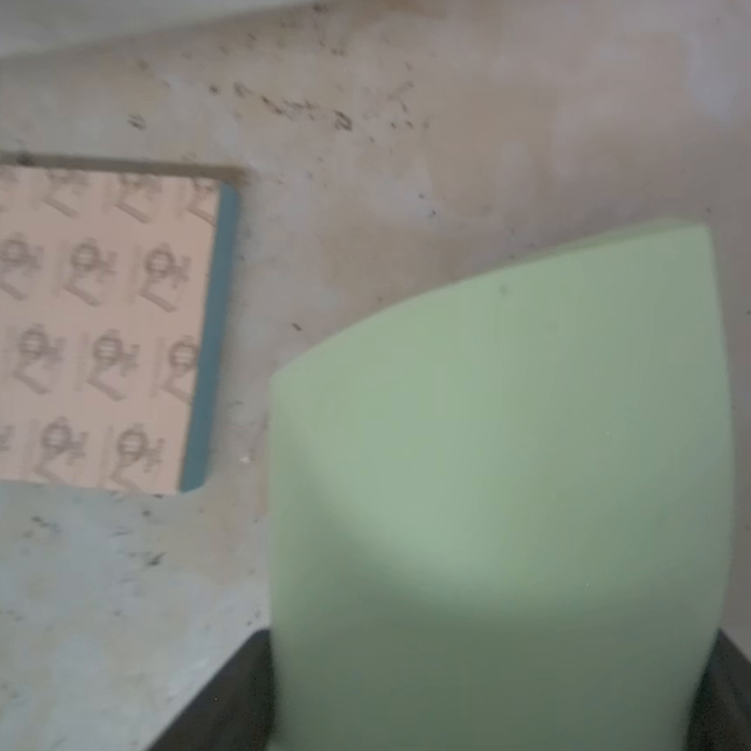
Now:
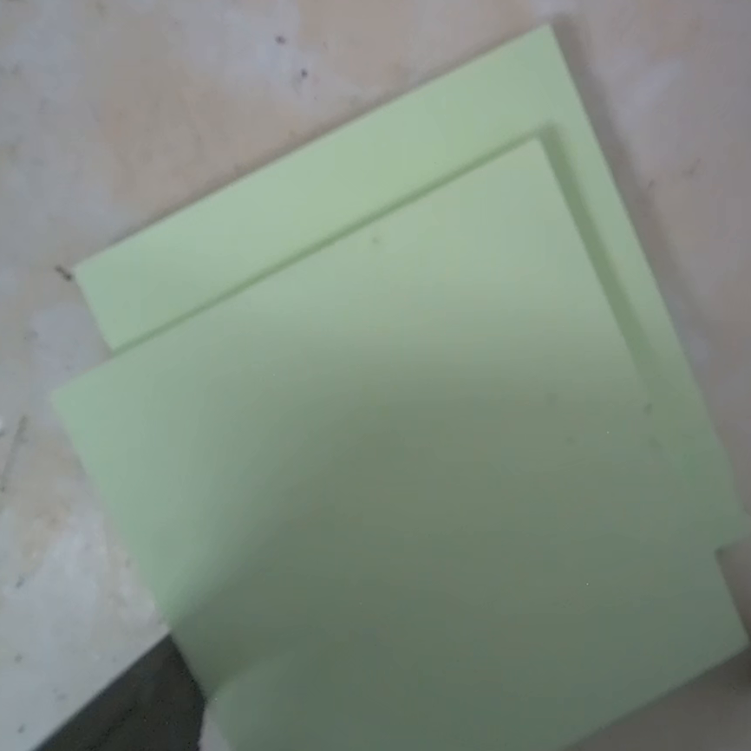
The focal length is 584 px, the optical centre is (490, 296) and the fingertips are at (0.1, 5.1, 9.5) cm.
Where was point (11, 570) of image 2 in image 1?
[251, 511]
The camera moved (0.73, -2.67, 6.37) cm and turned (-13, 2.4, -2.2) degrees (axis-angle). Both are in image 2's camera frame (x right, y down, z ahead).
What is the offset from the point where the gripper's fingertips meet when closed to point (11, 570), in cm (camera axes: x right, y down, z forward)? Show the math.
Match in image 1: (251, 511)
Lens distortion: small
With the camera's turn undone = (251, 511) rotated by (13, -2.4, 2.2) degrees = (230, 363)
Disparity in x = 230 - 11 = 219 px
Pixels from centre = 230 - 490 = -260 px
Depth = (focal length * move right - pixels from centre * move ahead) / disparity = (584 * 0.73 - (-260) * 6.37) / 219 = (426.32 - (-1656.2)) / 219 = 2082.52 / 219 = 9.5 cm
Right of the camera ~ -7.8 cm
Down from the camera ~ 4.2 cm
Offset = (right, down, depth) - fingertips = (-7.8, 4.2, 9.5) - (0.1, 5.1, 9.5) = (-7.9, -0.9, 0.0) cm
Between the fingers? no
